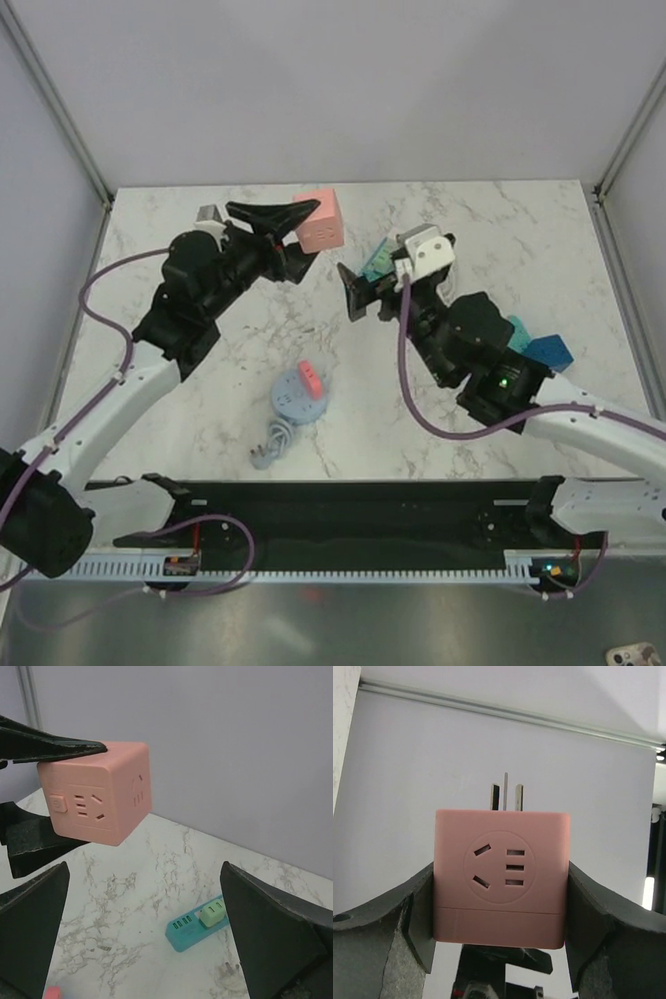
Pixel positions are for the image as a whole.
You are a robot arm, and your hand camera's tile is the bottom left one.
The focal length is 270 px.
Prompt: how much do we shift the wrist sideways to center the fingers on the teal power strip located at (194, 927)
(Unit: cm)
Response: 8.9cm right

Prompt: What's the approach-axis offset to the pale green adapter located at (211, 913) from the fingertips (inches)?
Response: roughly 4.7in

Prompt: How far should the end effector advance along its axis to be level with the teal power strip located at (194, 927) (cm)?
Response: roughly 11.1cm

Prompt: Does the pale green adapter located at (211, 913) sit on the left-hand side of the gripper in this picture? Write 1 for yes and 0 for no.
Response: 0

